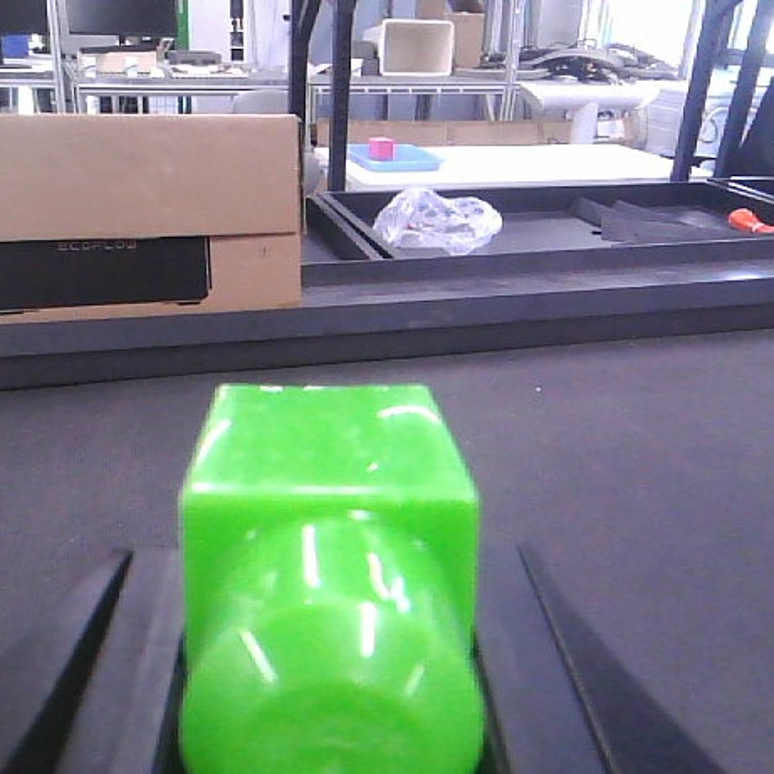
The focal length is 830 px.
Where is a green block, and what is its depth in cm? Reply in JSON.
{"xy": [331, 499], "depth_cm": 8.9}
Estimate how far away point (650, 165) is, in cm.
240.8
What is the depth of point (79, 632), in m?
0.092
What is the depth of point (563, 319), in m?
1.044
